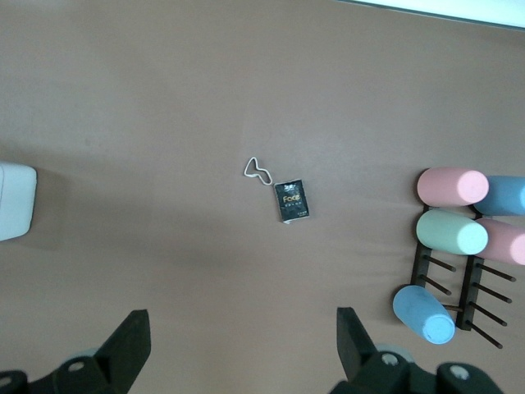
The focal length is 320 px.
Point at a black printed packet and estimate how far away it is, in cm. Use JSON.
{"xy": [290, 196], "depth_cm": 60.6}
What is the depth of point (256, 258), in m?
0.64
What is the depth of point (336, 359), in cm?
64.6
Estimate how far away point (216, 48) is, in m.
0.61
